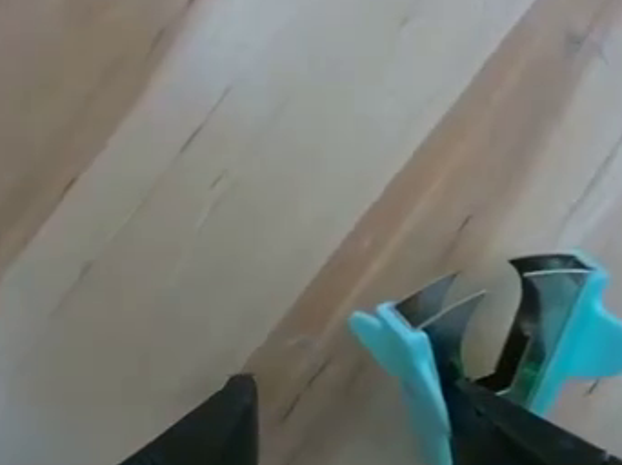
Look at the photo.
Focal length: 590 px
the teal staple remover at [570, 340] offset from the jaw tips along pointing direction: 0.6 centimeters.
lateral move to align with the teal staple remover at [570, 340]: Right by 4.1 centimeters.
